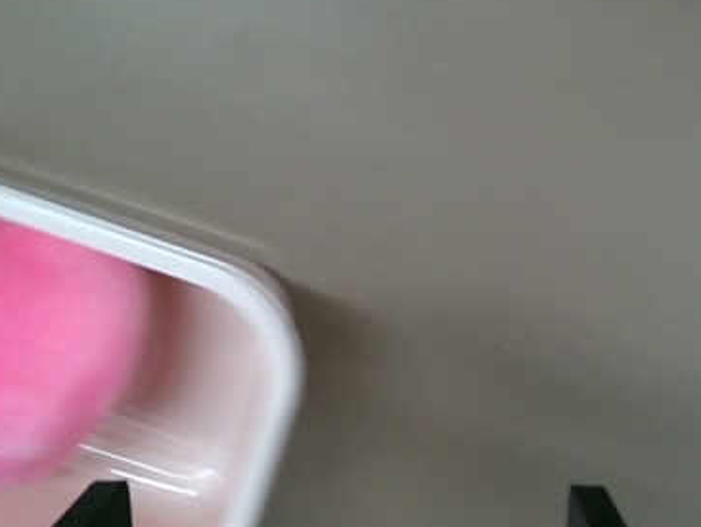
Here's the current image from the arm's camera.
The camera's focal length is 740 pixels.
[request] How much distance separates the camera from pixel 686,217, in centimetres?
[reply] Its depth is about 48.8 cm.
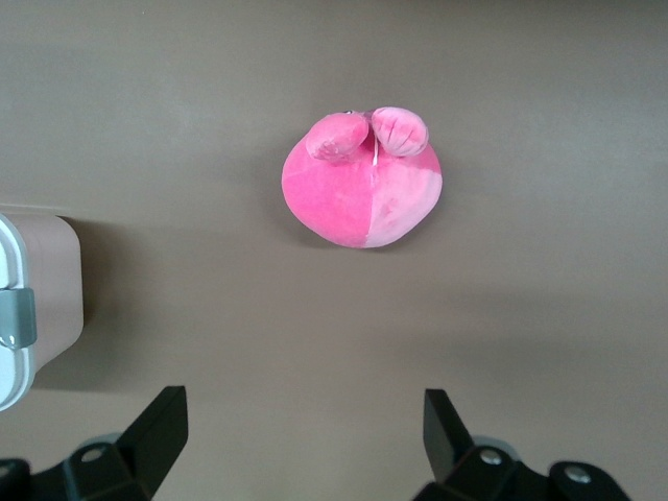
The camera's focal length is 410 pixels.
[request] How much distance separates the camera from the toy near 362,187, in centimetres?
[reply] Its depth is about 40.0 cm.
